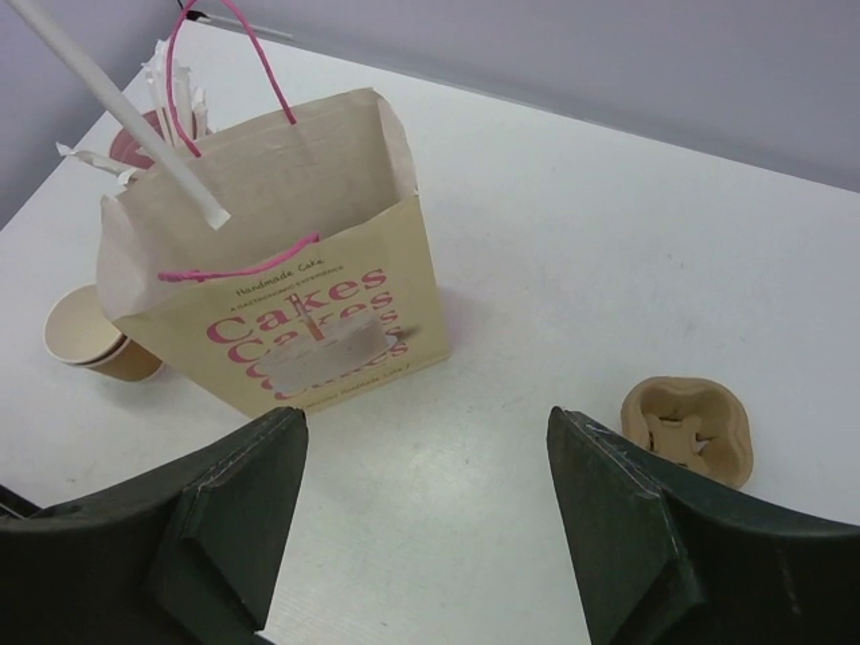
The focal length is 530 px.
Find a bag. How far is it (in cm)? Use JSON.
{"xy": [332, 316], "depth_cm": 40.7}
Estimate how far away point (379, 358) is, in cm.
50.7
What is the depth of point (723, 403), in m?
0.477
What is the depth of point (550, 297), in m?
0.599
